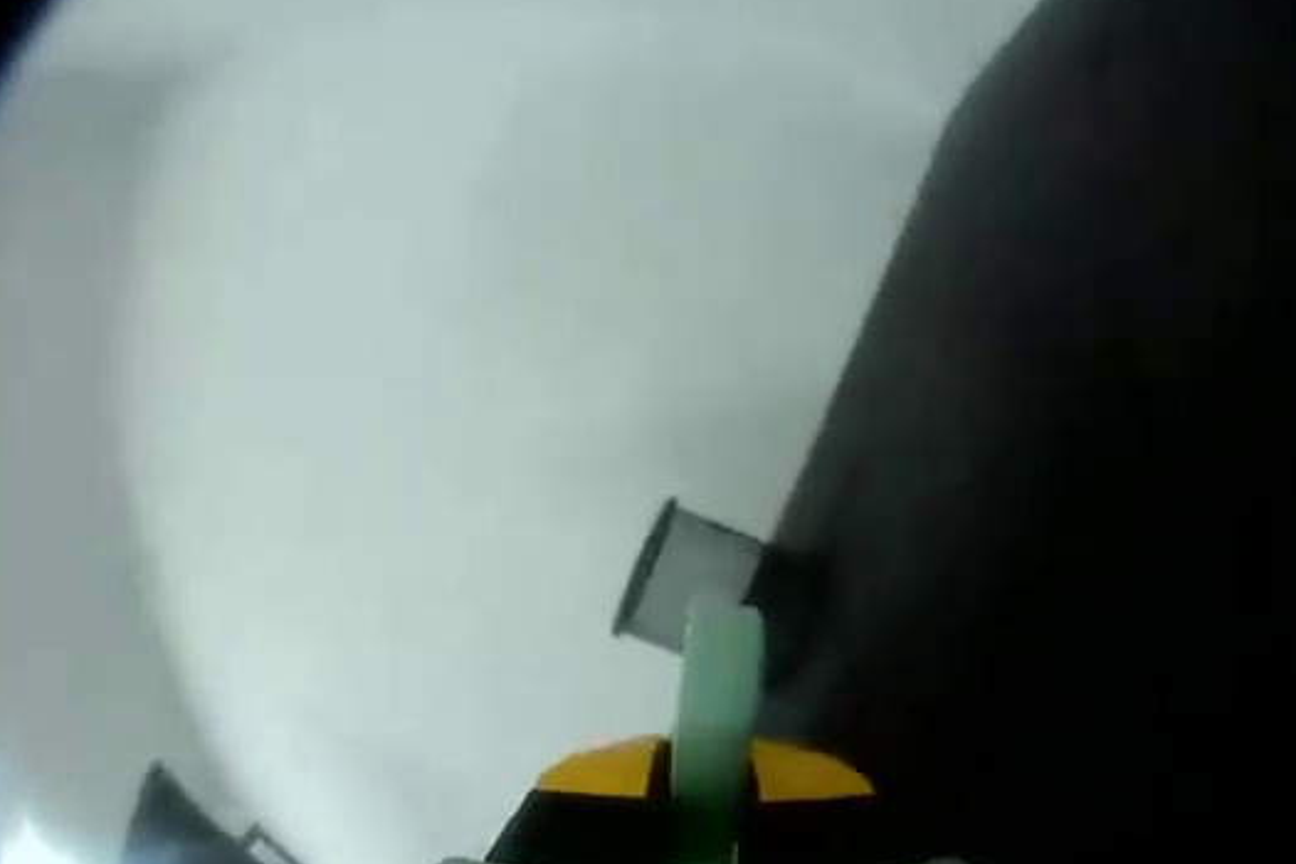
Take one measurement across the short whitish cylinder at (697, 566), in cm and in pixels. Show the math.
True size: about 7.9 cm
Endpoints: (662, 648), (718, 521)
Size in the image = sqrt((718 - 662)^2 + (648 - 521)^2) = 139 px
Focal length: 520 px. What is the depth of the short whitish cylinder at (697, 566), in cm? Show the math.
Depth = focal length * true size / size in the image = 520 * 7.9 / 139 = 29.6 cm
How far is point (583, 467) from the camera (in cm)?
57.0
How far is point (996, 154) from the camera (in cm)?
20.7
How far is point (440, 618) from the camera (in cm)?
68.0
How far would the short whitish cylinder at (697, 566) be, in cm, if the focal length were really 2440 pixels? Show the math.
Depth = focal length * true size / size in the image = 2440 * 7.9 / 139 = 138.7 cm
